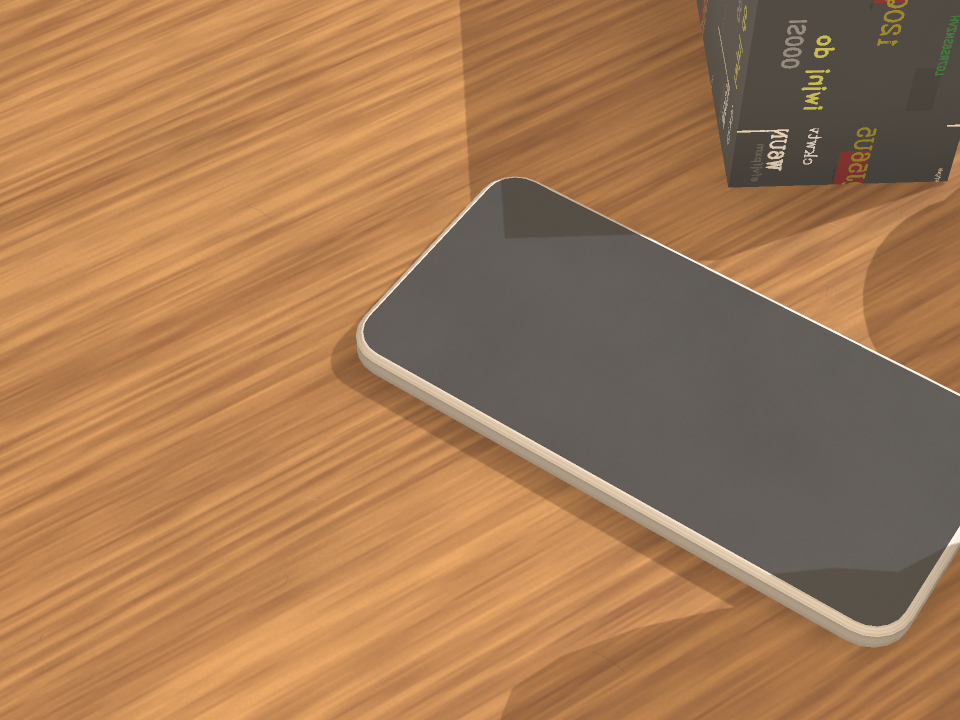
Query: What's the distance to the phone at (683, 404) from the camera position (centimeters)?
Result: 47.8
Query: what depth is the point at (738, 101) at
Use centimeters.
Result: 51.2
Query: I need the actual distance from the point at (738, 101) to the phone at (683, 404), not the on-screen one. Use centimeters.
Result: 9.0
